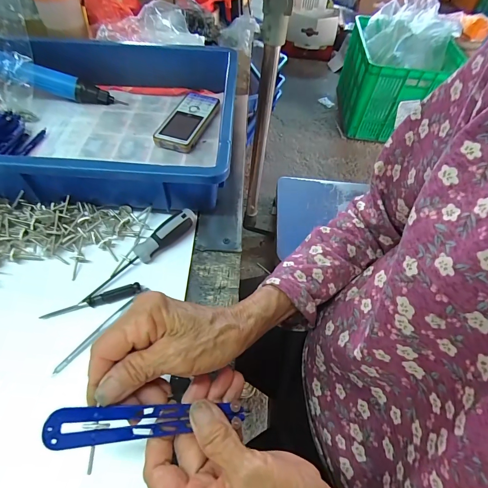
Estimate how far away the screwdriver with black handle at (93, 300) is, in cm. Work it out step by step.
Edges: (41, 318), (143, 286)
Physical size ~ 10.3 cm
Apparent size = sqrt((143 - 41)**2 + (318 - 286)**2) = 107 px
Focal length ~ 320 px
Depth = focal length * physical size / apparent size = 320 * 10.3 / 107 = 30.8 cm
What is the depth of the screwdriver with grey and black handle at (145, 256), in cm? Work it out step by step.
Edges: (81, 302), (194, 212)
Physical size ~ 15.3 cm
Apparent size = sqrt((194 - 81)**2 + (302 - 212)**2) = 144 px
Depth = focal length * physical size / apparent size = 320 * 15.3 / 144 = 34.0 cm
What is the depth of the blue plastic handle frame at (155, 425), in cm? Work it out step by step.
Edges: (42, 431), (242, 406)
Physical size ~ 12.7 cm
Apparent size = sqrt((242 - 42)**2 + (431 - 406)**2) = 202 px
Depth = focal length * physical size / apparent size = 320 * 12.7 / 202 = 20.1 cm
